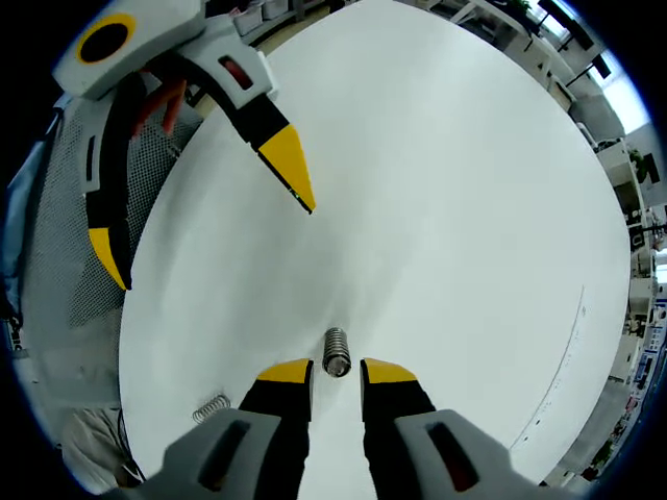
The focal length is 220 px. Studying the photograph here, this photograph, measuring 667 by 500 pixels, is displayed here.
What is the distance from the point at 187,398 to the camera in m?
0.156

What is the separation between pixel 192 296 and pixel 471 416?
0.315 m

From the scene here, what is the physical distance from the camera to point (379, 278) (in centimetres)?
17.1

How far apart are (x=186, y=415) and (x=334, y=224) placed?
0.862ft

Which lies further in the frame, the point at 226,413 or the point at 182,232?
the point at 182,232

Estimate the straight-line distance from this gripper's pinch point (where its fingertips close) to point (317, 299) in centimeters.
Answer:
5.6

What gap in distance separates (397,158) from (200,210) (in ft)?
0.605

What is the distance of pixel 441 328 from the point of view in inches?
6.69

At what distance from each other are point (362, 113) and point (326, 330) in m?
0.202

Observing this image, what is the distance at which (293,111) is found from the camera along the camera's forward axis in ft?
0.584

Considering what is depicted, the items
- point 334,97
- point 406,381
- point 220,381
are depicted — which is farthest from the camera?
point 334,97

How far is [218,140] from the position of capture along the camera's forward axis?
17.4 cm

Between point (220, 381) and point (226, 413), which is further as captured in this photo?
point (220, 381)

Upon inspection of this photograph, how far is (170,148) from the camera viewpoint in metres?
0.182

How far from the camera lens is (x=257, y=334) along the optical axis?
165mm

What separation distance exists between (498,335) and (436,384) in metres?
0.083

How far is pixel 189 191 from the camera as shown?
17.0 centimetres

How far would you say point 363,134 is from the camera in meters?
0.179

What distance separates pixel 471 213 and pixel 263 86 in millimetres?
195

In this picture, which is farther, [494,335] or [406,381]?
[494,335]

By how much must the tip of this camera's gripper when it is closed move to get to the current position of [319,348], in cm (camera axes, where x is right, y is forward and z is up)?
(-1.9, 4.0, -1.1)

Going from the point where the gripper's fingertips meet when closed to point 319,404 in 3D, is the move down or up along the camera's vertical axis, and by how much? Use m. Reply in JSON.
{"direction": "down", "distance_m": 0.067}

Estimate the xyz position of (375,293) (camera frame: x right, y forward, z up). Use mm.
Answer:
(30, 170, -28)

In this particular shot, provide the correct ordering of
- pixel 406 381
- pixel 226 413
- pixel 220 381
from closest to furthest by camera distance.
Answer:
1. pixel 226 413
2. pixel 406 381
3. pixel 220 381

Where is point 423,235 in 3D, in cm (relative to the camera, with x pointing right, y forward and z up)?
(7.2, 17.5, 1.9)

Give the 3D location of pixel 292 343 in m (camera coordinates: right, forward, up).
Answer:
(-0.036, 0.165, -0.068)

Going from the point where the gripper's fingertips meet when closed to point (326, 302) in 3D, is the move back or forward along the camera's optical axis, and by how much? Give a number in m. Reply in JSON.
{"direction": "forward", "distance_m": 0.043}
